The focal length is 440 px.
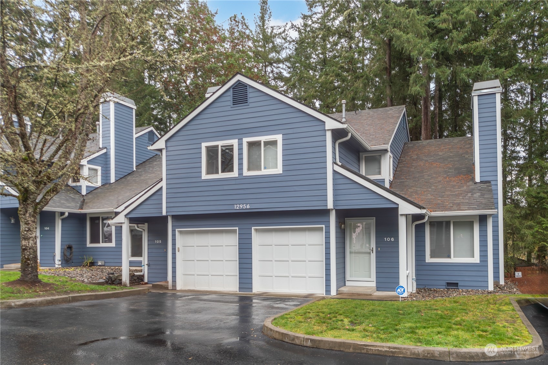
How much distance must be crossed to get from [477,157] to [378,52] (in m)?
12.7

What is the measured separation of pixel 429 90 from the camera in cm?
2444

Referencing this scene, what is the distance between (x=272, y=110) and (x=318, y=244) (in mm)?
4436

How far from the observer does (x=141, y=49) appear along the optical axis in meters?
12.9

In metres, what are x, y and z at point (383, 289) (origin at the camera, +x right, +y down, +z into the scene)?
(3.44, 3.35, 13.79)

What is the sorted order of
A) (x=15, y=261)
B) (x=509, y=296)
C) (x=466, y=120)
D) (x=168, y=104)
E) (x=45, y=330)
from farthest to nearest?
(x=168, y=104), (x=466, y=120), (x=15, y=261), (x=509, y=296), (x=45, y=330)

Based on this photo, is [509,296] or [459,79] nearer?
[509,296]

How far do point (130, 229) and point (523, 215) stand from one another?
1872 centimetres

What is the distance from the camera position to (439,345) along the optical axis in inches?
263

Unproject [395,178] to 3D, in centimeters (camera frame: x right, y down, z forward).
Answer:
(470, -14, 1700)

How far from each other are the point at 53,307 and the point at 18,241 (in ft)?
39.0

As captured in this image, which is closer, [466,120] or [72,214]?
[72,214]

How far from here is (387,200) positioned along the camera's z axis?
497 inches

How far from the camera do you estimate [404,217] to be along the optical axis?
12984 mm

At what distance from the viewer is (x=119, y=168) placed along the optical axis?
922 inches

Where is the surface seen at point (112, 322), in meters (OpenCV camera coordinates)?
(-3.40, 2.95, 9.30)

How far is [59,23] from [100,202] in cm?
1023

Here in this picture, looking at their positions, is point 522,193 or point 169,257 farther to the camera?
point 522,193

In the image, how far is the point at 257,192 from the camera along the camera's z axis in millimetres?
14039

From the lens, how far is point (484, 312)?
31.0 feet

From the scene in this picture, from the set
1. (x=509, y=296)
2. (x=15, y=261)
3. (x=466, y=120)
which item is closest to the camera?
(x=509, y=296)

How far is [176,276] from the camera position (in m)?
15.3

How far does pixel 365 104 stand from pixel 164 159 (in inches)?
645
